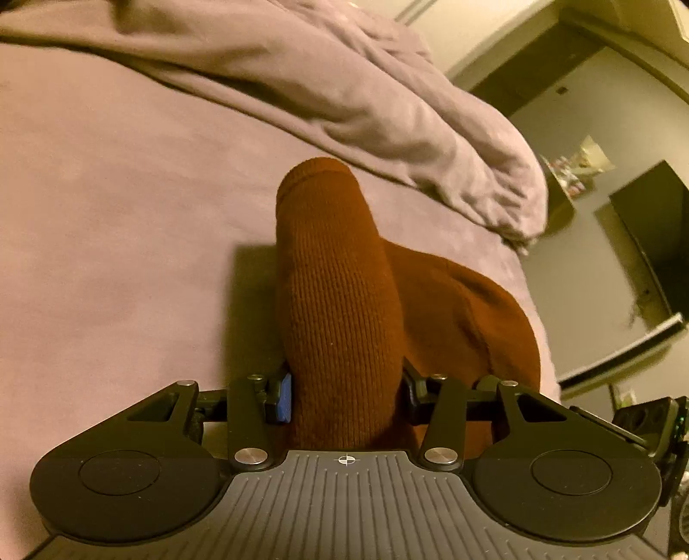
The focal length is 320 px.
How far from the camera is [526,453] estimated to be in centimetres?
5.5

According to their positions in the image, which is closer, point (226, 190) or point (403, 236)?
point (226, 190)

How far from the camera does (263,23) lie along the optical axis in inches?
11.04

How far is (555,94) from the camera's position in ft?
6.631

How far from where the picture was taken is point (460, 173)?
0.510m

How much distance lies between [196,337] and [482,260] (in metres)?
0.470

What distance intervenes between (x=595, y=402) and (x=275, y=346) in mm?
1613

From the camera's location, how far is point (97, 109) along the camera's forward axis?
0.654 feet

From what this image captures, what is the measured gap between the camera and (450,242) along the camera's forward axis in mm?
471

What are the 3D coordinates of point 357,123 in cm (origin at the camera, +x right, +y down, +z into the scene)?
(1.7, -21.0, 38.4)

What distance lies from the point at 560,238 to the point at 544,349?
1632mm

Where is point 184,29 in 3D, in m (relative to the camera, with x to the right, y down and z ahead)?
(-0.180, -0.286, 0.241)

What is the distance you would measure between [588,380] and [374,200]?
141.2cm

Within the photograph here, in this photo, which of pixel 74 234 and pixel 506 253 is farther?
pixel 506 253

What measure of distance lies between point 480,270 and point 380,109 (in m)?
0.296

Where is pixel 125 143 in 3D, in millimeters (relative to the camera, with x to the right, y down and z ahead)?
(-189, -121, 211)

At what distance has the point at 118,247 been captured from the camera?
180 mm

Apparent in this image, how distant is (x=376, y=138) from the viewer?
1.340 ft

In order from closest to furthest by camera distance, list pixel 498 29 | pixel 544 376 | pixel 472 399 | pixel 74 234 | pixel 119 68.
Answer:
pixel 472 399
pixel 74 234
pixel 119 68
pixel 544 376
pixel 498 29

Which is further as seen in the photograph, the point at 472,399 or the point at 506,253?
the point at 506,253

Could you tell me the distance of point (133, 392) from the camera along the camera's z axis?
0.488 feet

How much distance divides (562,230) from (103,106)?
7.566ft

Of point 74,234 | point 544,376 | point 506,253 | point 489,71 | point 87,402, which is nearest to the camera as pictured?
point 87,402
